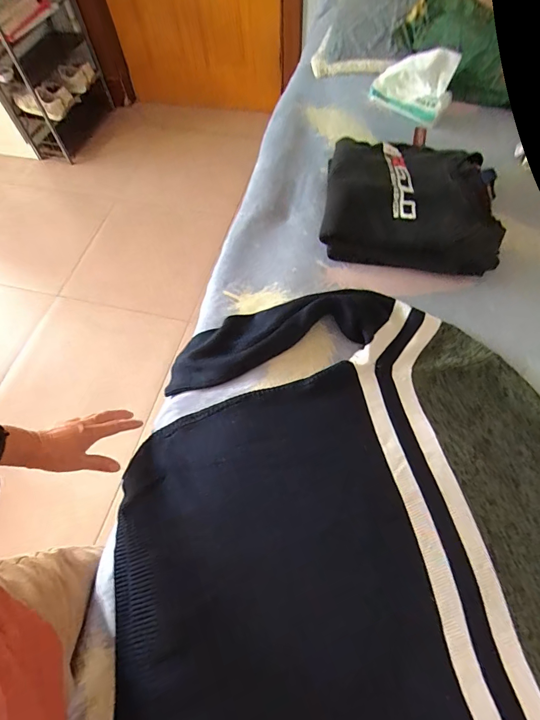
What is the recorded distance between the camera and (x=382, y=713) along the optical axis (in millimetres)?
419

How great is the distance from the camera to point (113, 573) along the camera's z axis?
51.2 centimetres

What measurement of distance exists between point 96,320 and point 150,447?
1.196 m

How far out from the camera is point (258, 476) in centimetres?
52.6

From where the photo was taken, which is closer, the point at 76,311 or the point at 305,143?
the point at 305,143

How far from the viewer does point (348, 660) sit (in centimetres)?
44.7

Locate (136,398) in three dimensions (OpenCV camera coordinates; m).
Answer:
(-0.490, 0.139, 1.420)

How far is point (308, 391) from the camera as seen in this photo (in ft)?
1.928

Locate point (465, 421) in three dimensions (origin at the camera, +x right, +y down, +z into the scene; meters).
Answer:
(0.295, 0.092, 0.585)

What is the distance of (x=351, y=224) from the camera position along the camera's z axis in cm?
72.7

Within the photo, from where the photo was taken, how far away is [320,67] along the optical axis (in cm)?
107.9

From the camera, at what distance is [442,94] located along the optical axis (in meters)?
0.942

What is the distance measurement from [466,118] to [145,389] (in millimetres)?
1271

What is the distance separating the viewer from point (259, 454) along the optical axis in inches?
21.19

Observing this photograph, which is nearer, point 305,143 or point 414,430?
point 414,430

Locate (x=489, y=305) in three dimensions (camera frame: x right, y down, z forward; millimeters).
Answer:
(397, -98, 700)

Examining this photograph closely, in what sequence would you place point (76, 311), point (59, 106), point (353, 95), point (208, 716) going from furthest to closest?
point (59, 106) → point (76, 311) → point (353, 95) → point (208, 716)

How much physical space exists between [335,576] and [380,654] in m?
0.091

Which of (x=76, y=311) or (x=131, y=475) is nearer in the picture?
(x=131, y=475)

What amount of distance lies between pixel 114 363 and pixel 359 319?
1.075 metres

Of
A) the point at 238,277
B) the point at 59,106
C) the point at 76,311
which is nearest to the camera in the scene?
the point at 238,277

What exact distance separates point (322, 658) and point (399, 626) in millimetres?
98

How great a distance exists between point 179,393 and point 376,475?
1.086 ft
